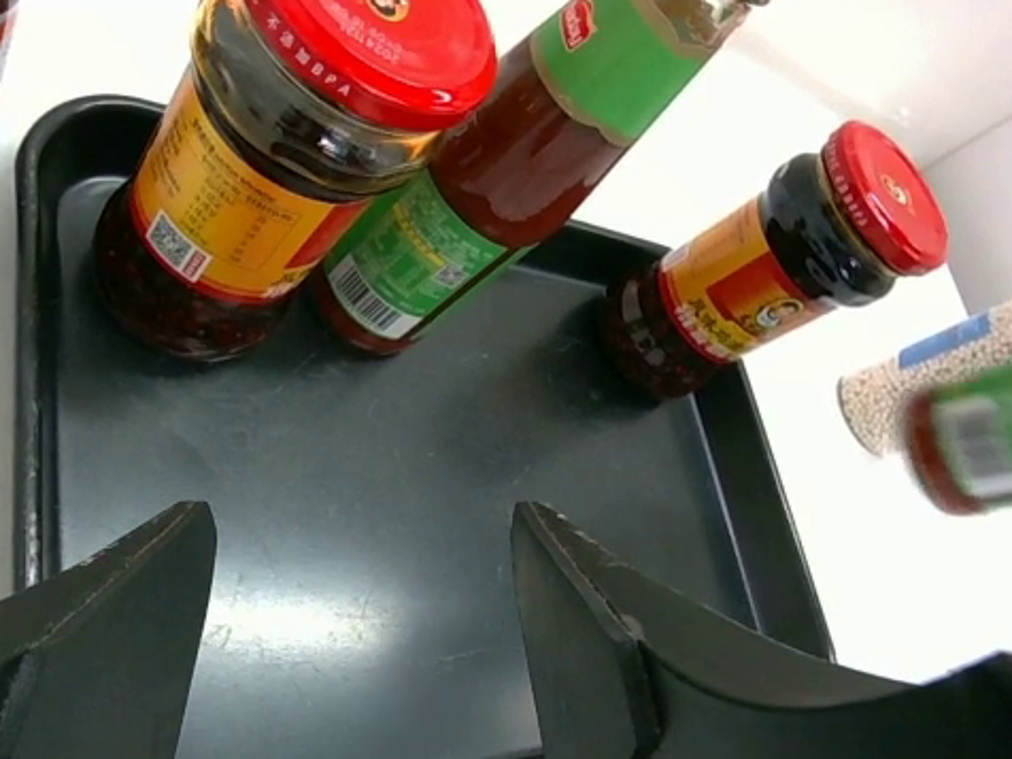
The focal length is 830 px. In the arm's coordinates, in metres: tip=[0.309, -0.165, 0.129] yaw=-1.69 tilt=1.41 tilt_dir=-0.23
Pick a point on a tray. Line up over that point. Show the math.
Tray: pixel (362, 715)
Where the gripper would land: (149, 652)
Offset right in the image ≈ 0.070 m
Offset up in the image ≈ -0.011 m
Image right, in the arm's axes = (cos(yaw), sin(yaw)) = (cos(-1.69), sin(-1.69)) = (-0.119, -0.993)
Image up, in the arm's axes = (-sin(yaw), cos(yaw)) = (0.993, -0.119)
Move = offset right * image right + offset up * image up = 0.070 * (-0.119, -0.993) + (-0.011) * (0.993, -0.119) = (-0.019, -0.068) m
Goal = tip + move = (0.309, -0.165) + (-0.019, -0.068) = (0.290, -0.233) m
Length of the move = sqrt((-0.019)^2 + (-0.068)^2) = 0.071 m
Already lined up (within 0.02 m)? 0.071 >= 0.02, so no
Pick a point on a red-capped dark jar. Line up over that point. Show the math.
Red-capped dark jar: pixel (849, 220)
Where the gripper would land: (149, 652)
Offset right in the image ≈ 0.194 m
Offset up in the image ≈ 0.153 m
Image right, in the arm's axes = (cos(yaw), sin(yaw)) = (cos(-1.69), sin(-1.69)) = (-0.119, -0.993)
Image up, in the arm's axes = (-sin(yaw), cos(yaw)) = (0.993, -0.119)
Move = offset right * image right + offset up * image up = 0.194 * (-0.119, -0.993) + 0.153 * (0.993, -0.119) = (0.129, -0.211) m
Goal = tip + move = (0.309, -0.165) + (0.129, -0.211) = (0.438, -0.376) m
Length of the move = sqrt(0.129^2 + (-0.211)^2) = 0.247 m
Already lined up (within 0.02 m)? 0.247 >= 0.02, so no
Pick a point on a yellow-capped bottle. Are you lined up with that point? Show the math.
Yellow-capped bottle: pixel (602, 66)
Where the gripper would land: (149, 652)
Offset right in the image ≈ 0.051 m
Offset up in the image ≈ 0.123 m
Image right, in the arm's axes = (cos(yaw), sin(yaw)) = (cos(-1.69), sin(-1.69)) = (-0.119, -0.993)
Image up, in the arm's axes = (-sin(yaw), cos(yaw)) = (0.993, -0.119)
Move = offset right * image right + offset up * image up = 0.051 * (-0.119, -0.993) + 0.123 * (0.993, -0.119) = (0.116, -0.065) m
Goal = tip + move = (0.309, -0.165) + (0.116, -0.065) = (0.425, -0.230) m
Length of the move = sqrt(0.116^2 + (-0.065)^2) = 0.133 m
Lined up (within 0.02 m)? 0.133 >= 0.02, so no
